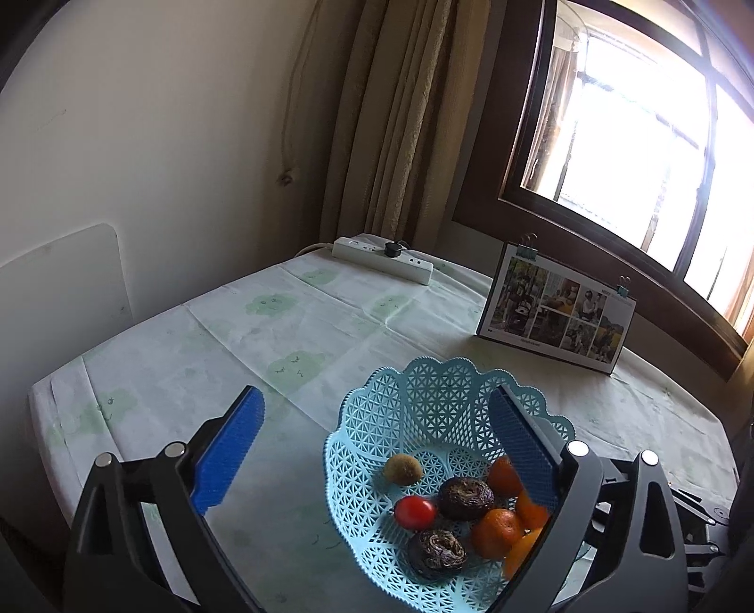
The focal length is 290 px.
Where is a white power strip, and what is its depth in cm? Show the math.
Position in the image: (409, 267)
Opposite edges: (334, 243), (431, 272)
Size in pixels = sqrt((431 - 334)^2 + (272 - 243)^2) = 101 px
Actual size ≈ 18.5 cm
Depth = focal length * actual size / size in pixels = 290 * 18.5 / 101 = 53.1 cm
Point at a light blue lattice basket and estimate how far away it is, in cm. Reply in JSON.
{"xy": [428, 411], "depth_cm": 24.5}
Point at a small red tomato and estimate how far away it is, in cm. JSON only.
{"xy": [414, 511], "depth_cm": 15.6}
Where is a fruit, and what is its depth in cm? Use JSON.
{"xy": [498, 531], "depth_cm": 13.8}
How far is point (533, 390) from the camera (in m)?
0.234
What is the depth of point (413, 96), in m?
0.590
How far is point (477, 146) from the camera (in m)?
0.721
